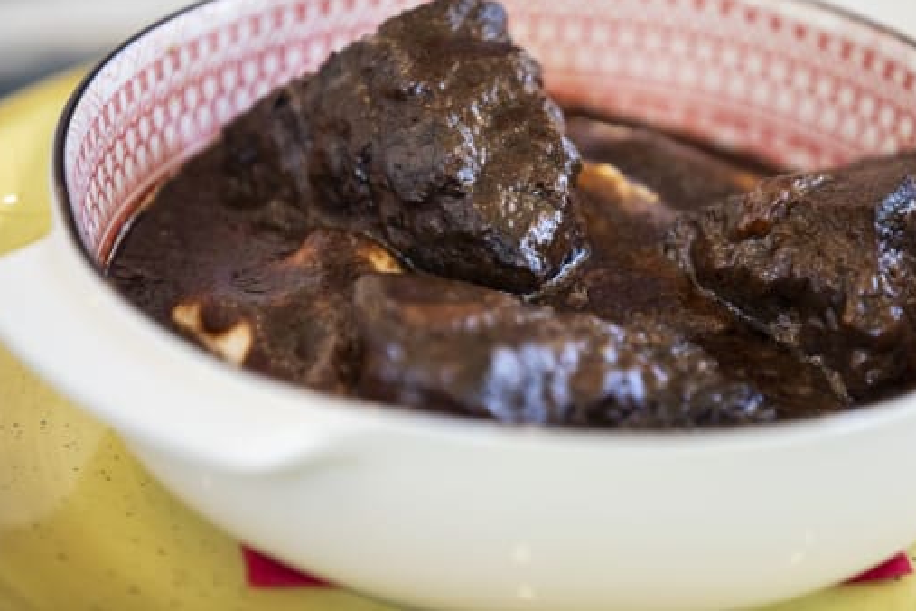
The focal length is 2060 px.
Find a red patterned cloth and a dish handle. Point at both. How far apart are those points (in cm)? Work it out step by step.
Red patterned cloth: pixel (297, 579), depth ≈ 34.7 cm
Dish handle: pixel (145, 369), depth ≈ 31.4 cm
Offset across the image ≈ 4.1 cm
Depth offset = 34.7 − 31.4 = 3.3 cm
Total distance = √(offset across the image² + depth offset²) = √(4.1² + 3.3²) = 5.3 cm
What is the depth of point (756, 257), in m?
0.40
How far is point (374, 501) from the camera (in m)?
0.31
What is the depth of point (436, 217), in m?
0.40
